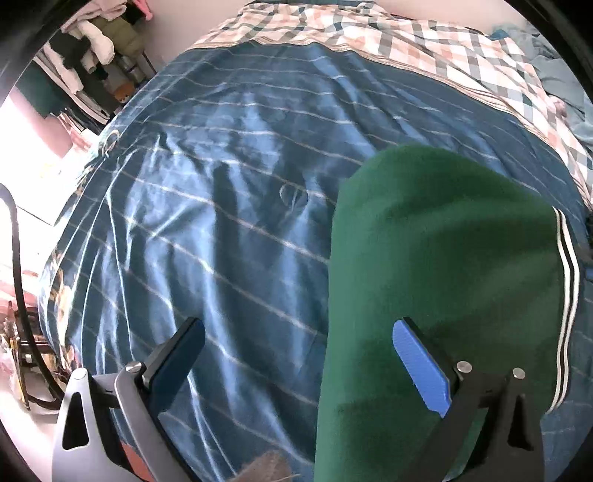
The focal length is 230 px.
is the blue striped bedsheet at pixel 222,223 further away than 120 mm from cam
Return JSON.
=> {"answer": true}
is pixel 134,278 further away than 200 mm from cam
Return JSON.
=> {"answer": true}
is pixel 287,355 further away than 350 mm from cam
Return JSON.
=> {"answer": false}
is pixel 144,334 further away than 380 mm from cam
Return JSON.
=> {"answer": false}
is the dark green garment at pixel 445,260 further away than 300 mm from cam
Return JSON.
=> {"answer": false}
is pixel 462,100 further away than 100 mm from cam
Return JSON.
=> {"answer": true}
